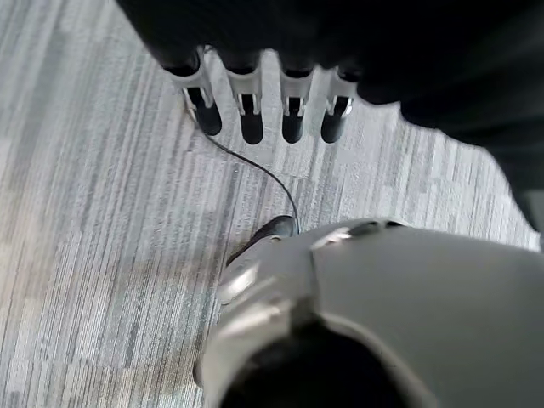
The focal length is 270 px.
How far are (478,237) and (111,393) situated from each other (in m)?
0.83

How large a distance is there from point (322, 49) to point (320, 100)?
1.708ft

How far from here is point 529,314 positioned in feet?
0.25

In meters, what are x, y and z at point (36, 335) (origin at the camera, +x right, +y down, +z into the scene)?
(-0.416, 0.200, 0.455)

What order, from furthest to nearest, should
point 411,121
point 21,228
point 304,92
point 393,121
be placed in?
point 393,121 > point 21,228 > point 304,92 > point 411,121

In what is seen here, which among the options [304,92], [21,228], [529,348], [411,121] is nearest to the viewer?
[529,348]

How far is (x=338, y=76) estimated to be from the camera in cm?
12.6

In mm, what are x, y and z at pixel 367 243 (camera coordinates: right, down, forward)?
(45, 12, 133)

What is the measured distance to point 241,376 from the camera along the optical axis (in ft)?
0.32

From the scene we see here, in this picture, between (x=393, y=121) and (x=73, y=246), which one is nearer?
(x=73, y=246)

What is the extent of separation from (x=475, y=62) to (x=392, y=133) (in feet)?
1.88

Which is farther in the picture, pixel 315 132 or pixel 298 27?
pixel 315 132

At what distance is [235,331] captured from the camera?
0.12 m

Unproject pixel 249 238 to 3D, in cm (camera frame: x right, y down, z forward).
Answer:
(-5.6, 3.8, 52.5)

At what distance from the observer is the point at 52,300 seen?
45.8cm

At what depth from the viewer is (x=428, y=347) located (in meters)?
0.07

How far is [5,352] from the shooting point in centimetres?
44.7

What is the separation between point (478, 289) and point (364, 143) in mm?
529

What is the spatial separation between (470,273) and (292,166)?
0.47 m

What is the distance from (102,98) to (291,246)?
1.563 ft

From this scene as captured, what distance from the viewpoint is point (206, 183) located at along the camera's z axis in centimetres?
50.7

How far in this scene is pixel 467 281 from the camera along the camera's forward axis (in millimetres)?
92

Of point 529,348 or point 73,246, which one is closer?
point 529,348
